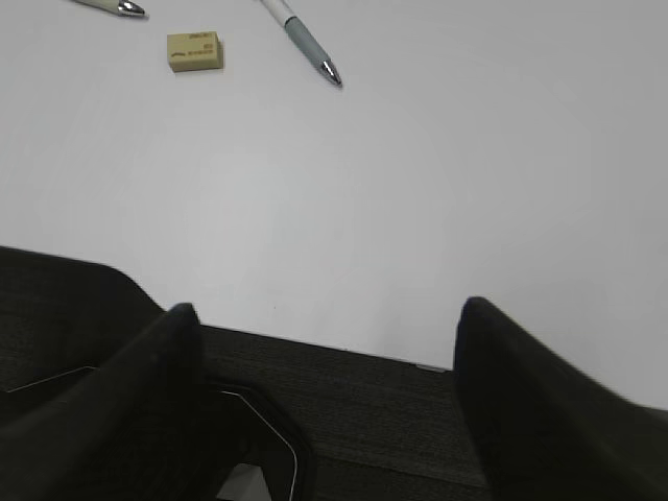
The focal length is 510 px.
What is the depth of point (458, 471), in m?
0.928
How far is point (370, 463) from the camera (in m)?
0.928
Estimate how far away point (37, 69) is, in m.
0.338
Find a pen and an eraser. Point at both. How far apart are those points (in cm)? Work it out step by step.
Pen: at (300, 36), depth ~ 33.3 cm
Eraser: at (191, 51), depth ~ 32.8 cm
Difference in the image plane ~ 7.0 cm
Depth difference = 33.3 - 32.8 = 0.5 cm
Distance = sqrt(difference in the image plane**2 + depth difference**2) = sqrt(7.0**2 + 0.5**2) = 7.0 cm
